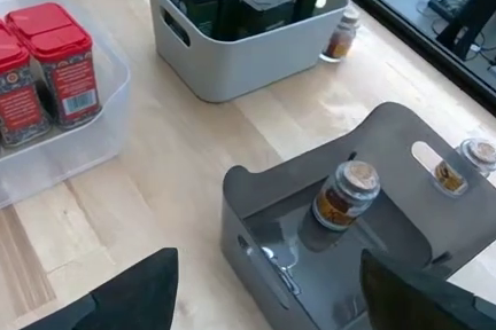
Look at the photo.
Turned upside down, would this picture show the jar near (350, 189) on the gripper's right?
no
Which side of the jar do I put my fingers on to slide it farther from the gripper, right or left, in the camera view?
left
